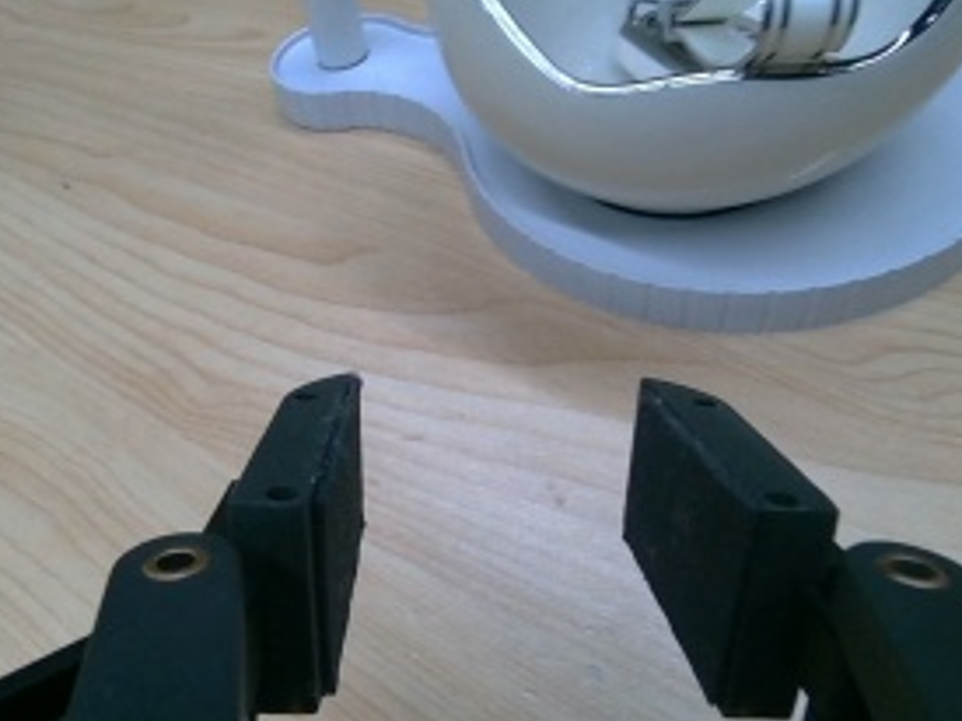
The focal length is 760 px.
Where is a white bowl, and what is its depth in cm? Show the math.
Pixel: (701, 141)
Endpoints: (467, 103), (921, 103)
Size in the image = 921 - 467 = 454 px
Physical size ~ 10.2 cm
Depth = focal length * physical size / size in the image = 760 * 10.2 / 454 = 17.1 cm
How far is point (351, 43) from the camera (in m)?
0.28
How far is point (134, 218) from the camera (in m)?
0.28
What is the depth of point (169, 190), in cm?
28.3
